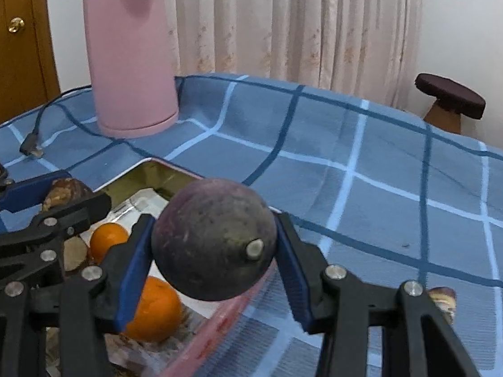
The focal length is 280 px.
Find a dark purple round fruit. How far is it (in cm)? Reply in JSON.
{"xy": [214, 239], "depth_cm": 8.7}
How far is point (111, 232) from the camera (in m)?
0.198
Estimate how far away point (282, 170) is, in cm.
32.3
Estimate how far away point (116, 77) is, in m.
0.359
